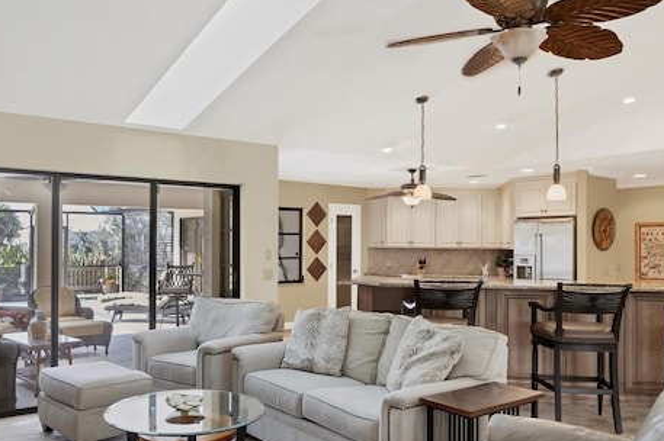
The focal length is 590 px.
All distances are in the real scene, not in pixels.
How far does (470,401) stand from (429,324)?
688mm

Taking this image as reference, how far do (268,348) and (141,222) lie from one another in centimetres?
197

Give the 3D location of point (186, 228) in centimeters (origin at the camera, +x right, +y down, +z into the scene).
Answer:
(-141, 8, 559)

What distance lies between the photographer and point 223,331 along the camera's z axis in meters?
4.79

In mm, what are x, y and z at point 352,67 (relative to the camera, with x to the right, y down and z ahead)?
(153, -1208, 4709)

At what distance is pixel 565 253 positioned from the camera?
7.85 meters

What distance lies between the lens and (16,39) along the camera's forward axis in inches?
143

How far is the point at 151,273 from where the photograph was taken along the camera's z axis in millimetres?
5336

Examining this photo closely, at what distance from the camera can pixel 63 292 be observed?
4762 mm

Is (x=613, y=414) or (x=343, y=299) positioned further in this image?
(x=343, y=299)

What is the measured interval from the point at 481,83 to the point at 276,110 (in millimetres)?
1885

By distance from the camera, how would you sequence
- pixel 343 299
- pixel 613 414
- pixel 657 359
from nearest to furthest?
pixel 613 414 < pixel 657 359 < pixel 343 299

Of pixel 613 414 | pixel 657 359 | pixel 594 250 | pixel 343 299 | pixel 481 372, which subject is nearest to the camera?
pixel 481 372

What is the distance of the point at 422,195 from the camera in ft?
18.3

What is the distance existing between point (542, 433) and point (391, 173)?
5.98 metres

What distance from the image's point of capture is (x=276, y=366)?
13.3ft

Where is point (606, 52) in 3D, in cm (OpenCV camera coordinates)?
(146, -89, 330)

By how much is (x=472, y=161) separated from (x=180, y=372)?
4578mm

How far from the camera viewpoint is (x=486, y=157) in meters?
7.27

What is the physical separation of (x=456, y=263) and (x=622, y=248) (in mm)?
2362

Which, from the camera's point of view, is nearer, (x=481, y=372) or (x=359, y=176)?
(x=481, y=372)

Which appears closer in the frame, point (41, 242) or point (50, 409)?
point (50, 409)

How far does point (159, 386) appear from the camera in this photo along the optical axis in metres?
4.45
